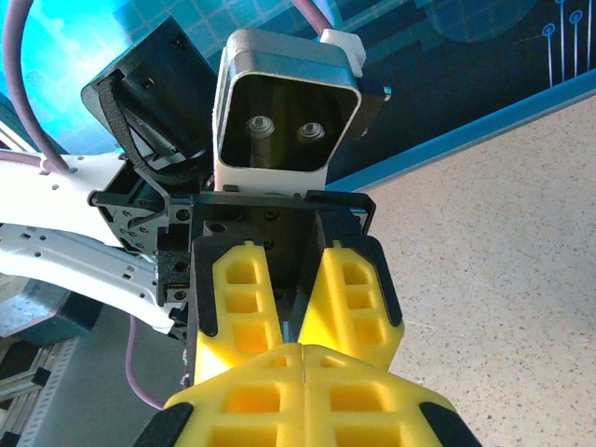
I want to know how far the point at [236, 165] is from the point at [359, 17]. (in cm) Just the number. 48.7
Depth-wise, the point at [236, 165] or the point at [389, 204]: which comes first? point at [236, 165]
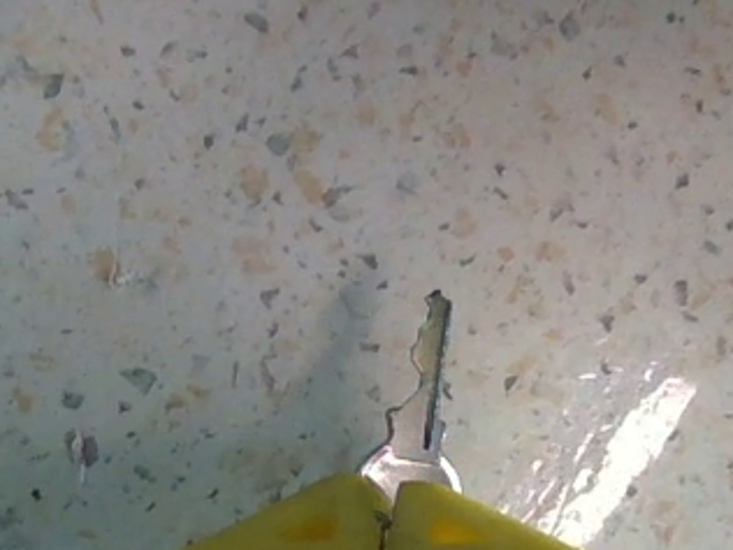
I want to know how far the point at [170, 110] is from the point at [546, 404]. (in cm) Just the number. 6.1
